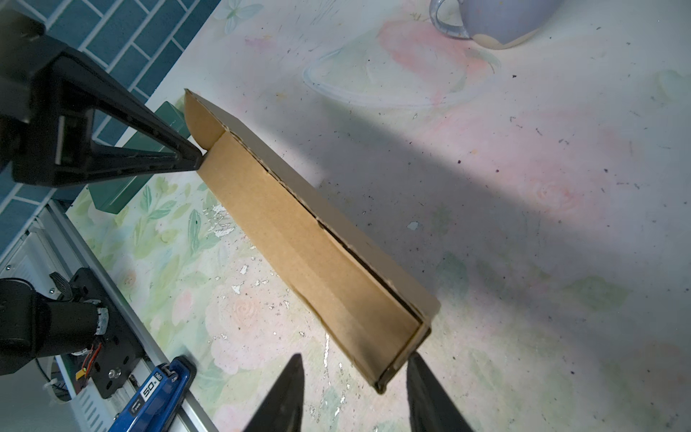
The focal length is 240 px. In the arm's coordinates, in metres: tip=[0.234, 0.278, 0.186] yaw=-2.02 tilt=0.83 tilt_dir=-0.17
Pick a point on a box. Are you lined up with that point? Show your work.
Box: at (299, 239)
Going straight down, the gripper lands at: (363, 355)
Offset right in the image ≈ -0.038 m
Offset up in the image ≈ 0.055 m
Image right, in the arm's axes = (cos(yaw), sin(yaw)) = (cos(-2.02), sin(-2.02)) = (-0.434, -0.901)
Image up, in the arm's axes = (-sin(yaw), cos(yaw)) = (0.901, -0.434)
Move = offset right × image right + offset up × image up = -0.038 × (-0.434, -0.901) + 0.055 × (0.901, -0.434) = (0.066, 0.010) m
Goal = tip + move = (0.234, 0.278) + (0.066, 0.010) = (0.300, 0.288) m
Length of the move = √(0.066² + 0.010²) = 0.067 m
Lined up (within 0.02 m)? 0.067 ≥ 0.02, so no
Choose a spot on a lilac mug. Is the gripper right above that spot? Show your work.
Lilac mug: at (501, 18)
Going straight down, the gripper lands at: (363, 355)
Offset right in the image ≈ 0.132 m
Offset up in the image ≈ 0.290 m
Image right, in the arm's axes = (cos(yaw), sin(yaw)) = (cos(-2.02), sin(-2.02)) = (-0.434, -0.901)
Image up, in the arm's axes = (-sin(yaw), cos(yaw)) = (0.901, -0.434)
Move = offset right × image right + offset up × image up = 0.132 × (-0.434, -0.901) + 0.290 × (0.901, -0.434) = (0.204, -0.245) m
Goal = tip + move = (0.234, 0.278) + (0.204, -0.245) = (0.438, 0.033) m
Length of the move = √(0.204² + (-0.245)²) = 0.319 m
Lined up (within 0.02 m)? 0.319 ≥ 0.02, so no
